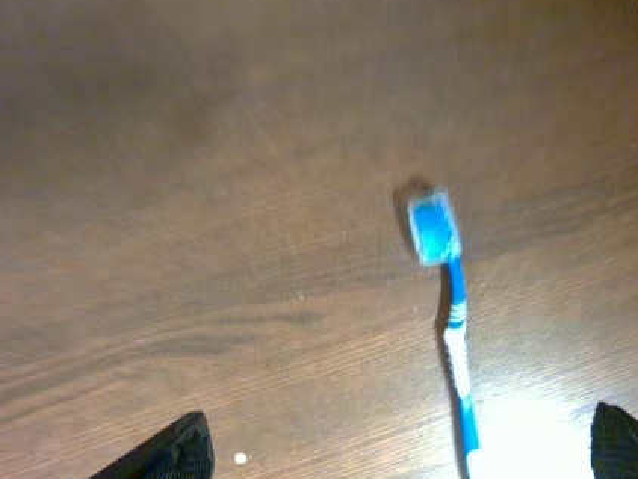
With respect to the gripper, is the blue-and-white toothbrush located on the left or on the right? right
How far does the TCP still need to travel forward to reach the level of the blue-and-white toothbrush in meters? Roughly 0.175 m.
